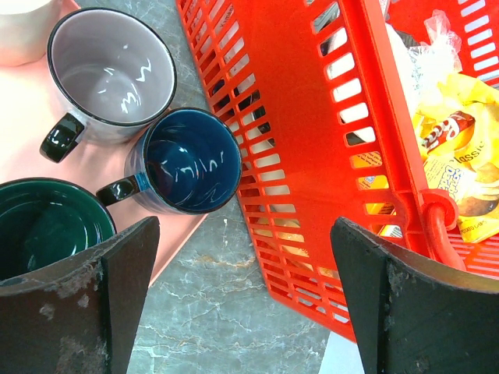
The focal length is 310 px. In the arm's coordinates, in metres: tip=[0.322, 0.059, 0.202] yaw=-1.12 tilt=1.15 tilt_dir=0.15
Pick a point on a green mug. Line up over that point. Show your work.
Green mug: pixel (52, 220)
Going straight down, the gripper lands at: (139, 234)
Gap right in the picture ~ -0.075 m
Gap up in the picture ~ 0.010 m
Picture right, in the arm's axes = (cos(yaw), sin(yaw)) = (cos(-1.12), sin(-1.12)) = (0.436, -0.900)
Picture up, in the arm's axes = (-sin(yaw), cos(yaw)) = (0.900, 0.436)
Move = gap right * picture right + gap up * picture up = -0.075 * (0.436, -0.900) + 0.010 * (0.900, 0.436) = (-0.024, 0.072) m
Goal = tip + move = (0.322, 0.059) + (-0.024, 0.072) = (0.298, 0.131) m
Length of the move = sqrt((-0.024)**2 + 0.072**2) = 0.076 m
Lined up already (within 0.02 m)? 0.076 >= 0.02, so no
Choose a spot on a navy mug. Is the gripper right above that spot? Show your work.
Navy mug: pixel (184, 165)
Going straight down, the gripper lands at: (139, 234)
Gap right in the picture ~ 0.041 m
Gap up in the picture ~ 0.073 m
Picture right, in the arm's axes = (cos(yaw), sin(yaw)) = (cos(-1.12), sin(-1.12)) = (0.436, -0.900)
Picture up, in the arm's axes = (-sin(yaw), cos(yaw)) = (0.900, 0.436)
Move = gap right * picture right + gap up * picture up = 0.041 * (0.436, -0.900) + 0.073 * (0.900, 0.436) = (0.084, -0.005) m
Goal = tip + move = (0.322, 0.059) + (0.084, -0.005) = (0.406, 0.054) m
Length of the move = sqrt(0.084**2 + (-0.005)**2) = 0.084 m
Lined up (within 0.02 m)? 0.084 >= 0.02, so no
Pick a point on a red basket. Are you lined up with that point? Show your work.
Red basket: pixel (262, 65)
Going straight down, the gripper lands at: (139, 234)
Gap right in the picture ~ 0.058 m
Gap up in the picture ~ 0.135 m
Picture right, in the arm's axes = (cos(yaw), sin(yaw)) = (cos(-1.12), sin(-1.12)) = (0.436, -0.900)
Picture up, in the arm's axes = (-sin(yaw), cos(yaw)) = (0.900, 0.436)
Move = gap right * picture right + gap up * picture up = 0.058 * (0.436, -0.900) + 0.135 * (0.900, 0.436) = (0.147, 0.007) m
Goal = tip + move = (0.322, 0.059) + (0.147, 0.007) = (0.469, 0.066) m
Length of the move = sqrt(0.147**2 + 0.007**2) = 0.147 m
Lined up (within 0.02 m)? 0.147 >= 0.02, so no
